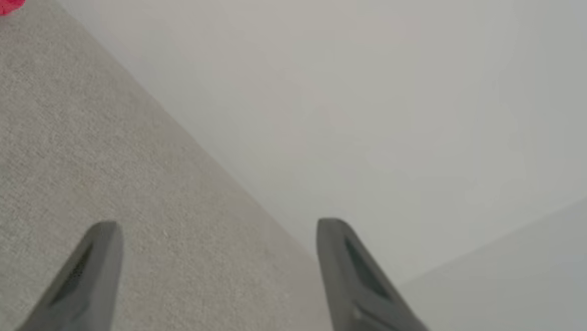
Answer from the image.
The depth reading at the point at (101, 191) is 26.8 cm.
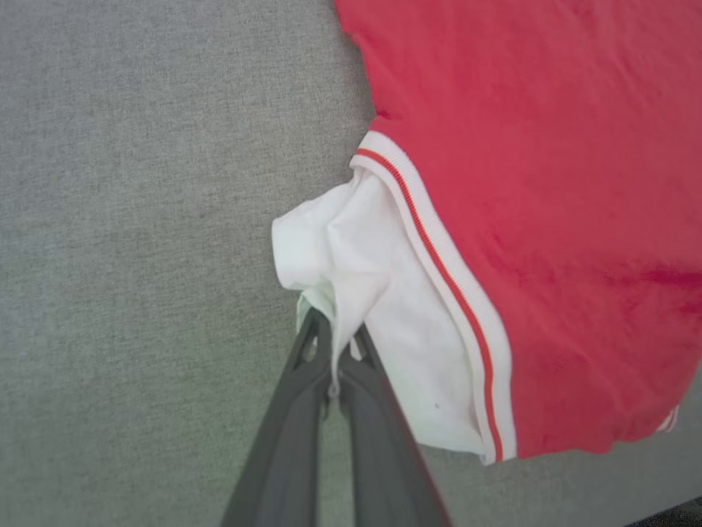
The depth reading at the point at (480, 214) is 16.2 cm.
